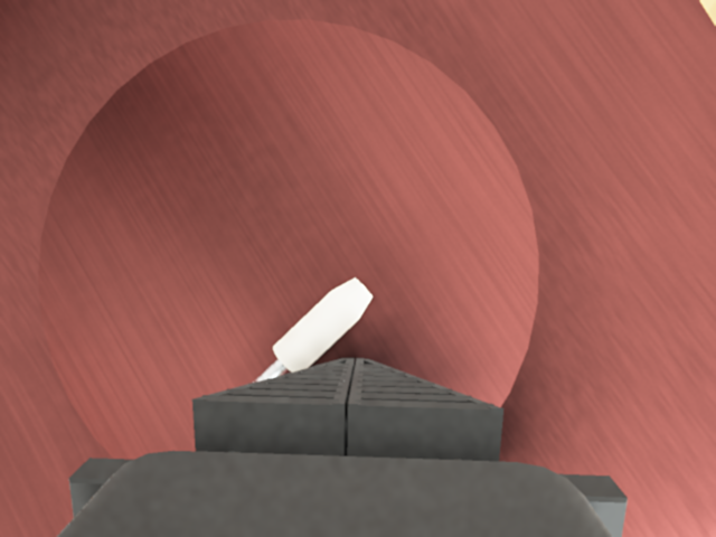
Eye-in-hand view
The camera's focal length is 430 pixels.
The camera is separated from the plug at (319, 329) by 0.111 m.
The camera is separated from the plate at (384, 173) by 0.122 m.
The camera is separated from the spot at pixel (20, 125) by 0.128 m.
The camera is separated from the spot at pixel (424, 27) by 0.121 m.
